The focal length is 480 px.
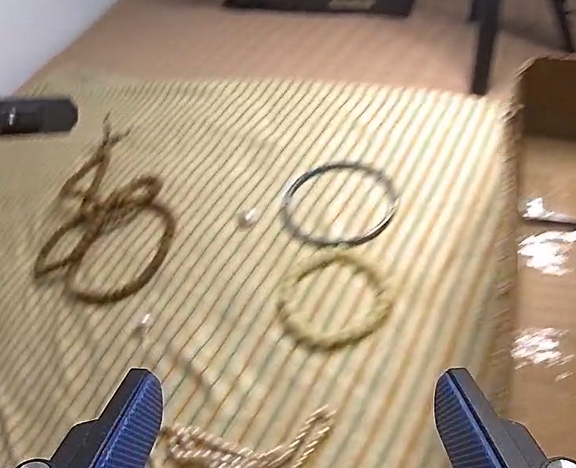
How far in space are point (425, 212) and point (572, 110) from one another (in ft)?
0.40

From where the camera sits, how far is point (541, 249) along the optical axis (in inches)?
9.32

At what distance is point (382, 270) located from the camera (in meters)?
0.26

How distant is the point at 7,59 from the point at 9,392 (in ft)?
1.51

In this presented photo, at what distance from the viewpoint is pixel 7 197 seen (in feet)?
1.27

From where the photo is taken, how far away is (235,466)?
206mm

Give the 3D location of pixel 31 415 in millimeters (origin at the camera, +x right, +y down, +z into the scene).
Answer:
(-156, 108, 248)

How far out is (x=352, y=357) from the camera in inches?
9.08

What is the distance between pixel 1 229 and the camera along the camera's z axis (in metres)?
0.36

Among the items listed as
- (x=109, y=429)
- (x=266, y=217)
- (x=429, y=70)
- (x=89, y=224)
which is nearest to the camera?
(x=109, y=429)

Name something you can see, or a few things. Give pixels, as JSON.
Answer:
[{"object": "cream bead necklace", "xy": [242, 454]}]

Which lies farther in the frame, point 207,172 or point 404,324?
point 207,172

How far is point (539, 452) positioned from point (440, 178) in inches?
9.18

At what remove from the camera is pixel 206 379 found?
9.45 inches

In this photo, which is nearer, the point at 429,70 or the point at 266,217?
the point at 266,217

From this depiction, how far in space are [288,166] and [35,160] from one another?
10.02 inches

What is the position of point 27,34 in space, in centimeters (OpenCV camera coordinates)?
(-34.7, -26.8, 53.6)

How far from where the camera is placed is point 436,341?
0.735 ft
